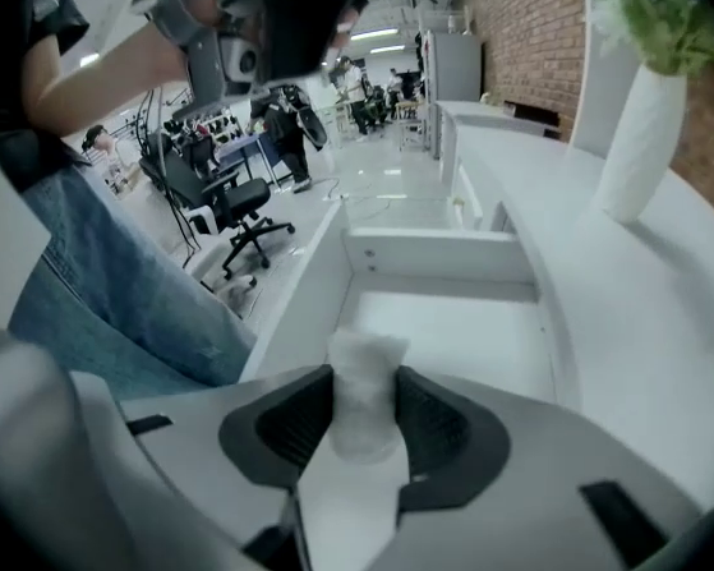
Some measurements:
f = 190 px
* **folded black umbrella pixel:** folded black umbrella not visible
